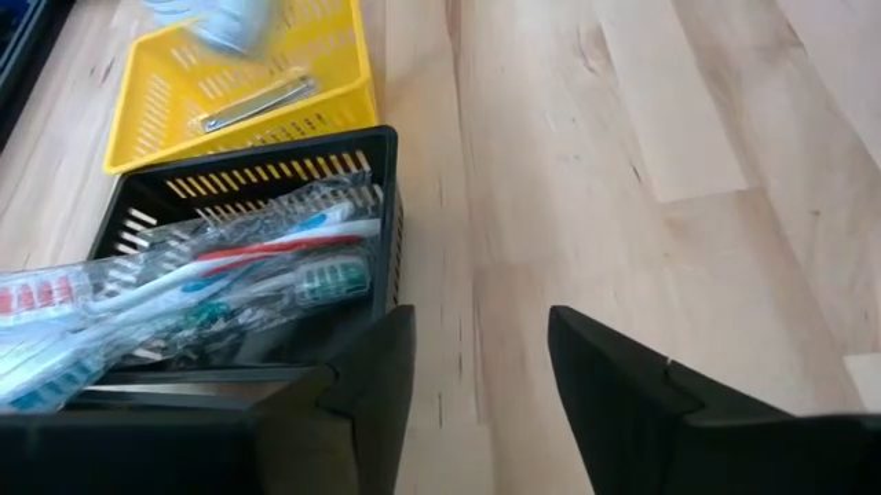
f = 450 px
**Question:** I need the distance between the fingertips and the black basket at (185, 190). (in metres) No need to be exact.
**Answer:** Approximately 0.21 m

